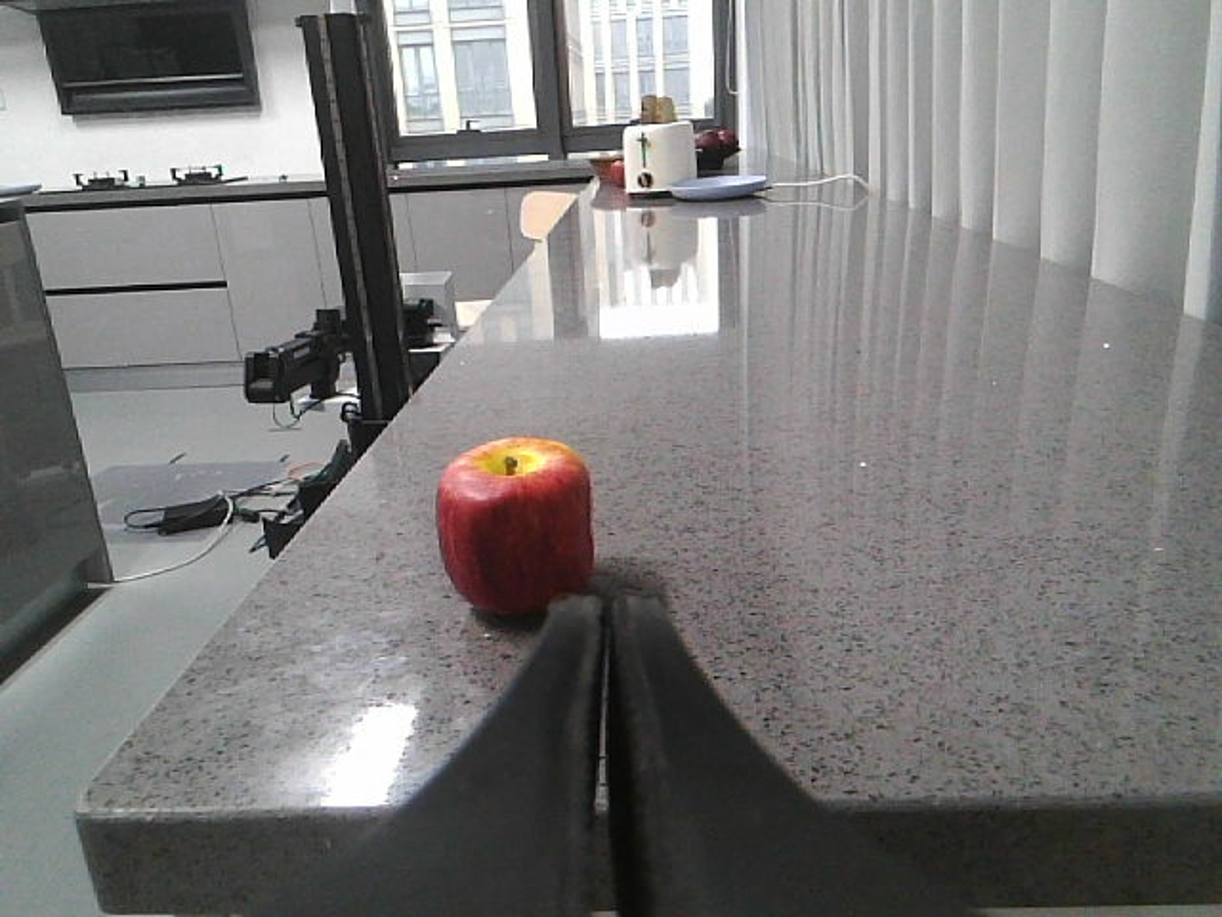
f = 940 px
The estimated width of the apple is 0.06m.
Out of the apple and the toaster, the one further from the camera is the toaster.
